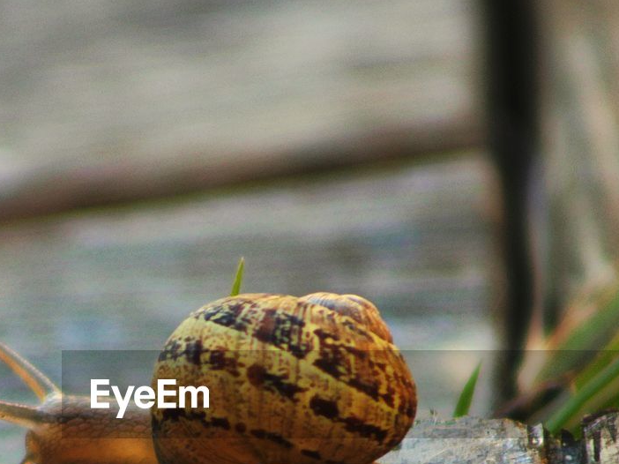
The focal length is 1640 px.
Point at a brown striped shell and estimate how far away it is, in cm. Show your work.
Location: (283, 385)
Edge pixels: (154, 407), (409, 371)
Size in pixels = √((409 − 154)² + (407 − 371)²) = 258 px
Real size ≈ 2.7 cm
Depth = focal length × real size ÷ size in pixels = 1640 × 2.7 ÷ 258 = 17.2 cm
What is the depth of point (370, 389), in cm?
16.9
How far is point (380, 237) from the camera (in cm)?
23.8
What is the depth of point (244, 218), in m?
0.24
